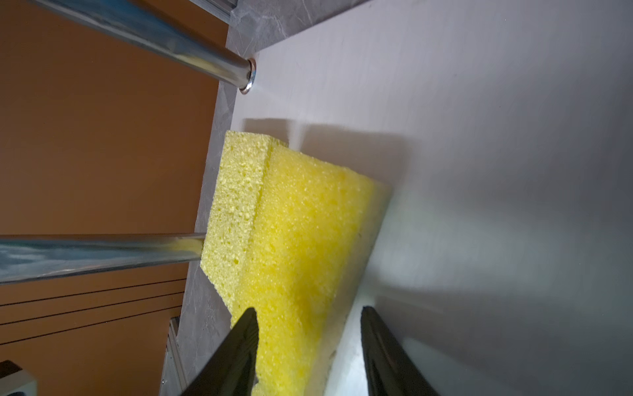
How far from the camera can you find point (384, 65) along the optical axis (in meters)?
0.10

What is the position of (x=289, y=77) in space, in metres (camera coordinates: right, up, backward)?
(-0.014, 0.078, -0.161)

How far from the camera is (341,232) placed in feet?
0.30

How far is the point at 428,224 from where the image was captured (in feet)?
0.27

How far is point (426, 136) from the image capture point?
8.5cm

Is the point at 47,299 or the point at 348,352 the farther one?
the point at 47,299

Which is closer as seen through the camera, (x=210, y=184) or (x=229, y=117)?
(x=229, y=117)

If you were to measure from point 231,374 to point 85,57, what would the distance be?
21.47 inches

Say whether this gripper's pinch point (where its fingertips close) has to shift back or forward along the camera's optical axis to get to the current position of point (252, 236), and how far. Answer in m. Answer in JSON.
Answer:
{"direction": "forward", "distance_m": 0.048}

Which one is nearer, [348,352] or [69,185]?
[348,352]

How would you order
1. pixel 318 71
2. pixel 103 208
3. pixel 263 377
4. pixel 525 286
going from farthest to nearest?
pixel 103 208 → pixel 318 71 → pixel 263 377 → pixel 525 286

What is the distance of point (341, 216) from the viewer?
90 mm

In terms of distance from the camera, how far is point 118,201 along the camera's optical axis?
0.46 meters

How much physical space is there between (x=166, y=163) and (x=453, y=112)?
0.54m

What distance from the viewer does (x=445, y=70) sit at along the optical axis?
0.08 metres

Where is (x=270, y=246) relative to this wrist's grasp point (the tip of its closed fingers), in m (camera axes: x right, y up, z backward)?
(-0.021, 0.022, -0.031)

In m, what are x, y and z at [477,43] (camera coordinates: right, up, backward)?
(0.058, 0.048, -0.076)

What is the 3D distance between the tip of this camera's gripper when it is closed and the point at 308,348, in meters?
0.01

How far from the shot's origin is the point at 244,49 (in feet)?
1.28

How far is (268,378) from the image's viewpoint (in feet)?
0.37

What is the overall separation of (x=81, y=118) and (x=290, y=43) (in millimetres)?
451

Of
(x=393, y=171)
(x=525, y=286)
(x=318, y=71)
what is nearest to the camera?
(x=525, y=286)

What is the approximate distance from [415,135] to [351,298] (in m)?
0.07

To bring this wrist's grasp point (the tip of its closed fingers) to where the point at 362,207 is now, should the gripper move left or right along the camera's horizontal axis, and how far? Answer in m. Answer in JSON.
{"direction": "right", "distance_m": 0.022}

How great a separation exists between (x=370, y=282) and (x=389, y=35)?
0.10 metres

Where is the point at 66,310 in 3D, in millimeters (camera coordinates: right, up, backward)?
(-490, -225, -449)

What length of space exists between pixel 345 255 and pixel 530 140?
6.7 cm
